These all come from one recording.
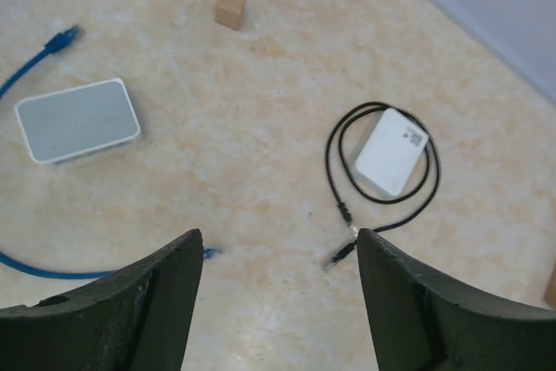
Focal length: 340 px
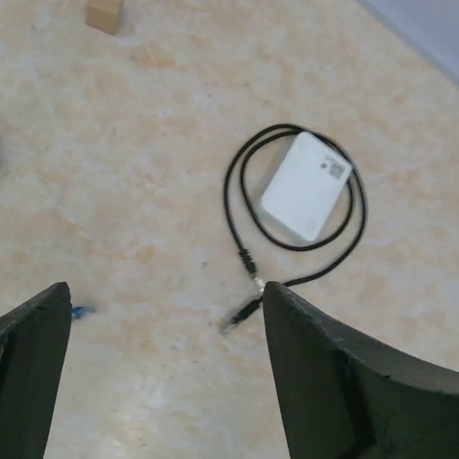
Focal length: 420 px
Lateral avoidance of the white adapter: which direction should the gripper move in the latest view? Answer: left
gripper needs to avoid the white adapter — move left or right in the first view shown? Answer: left
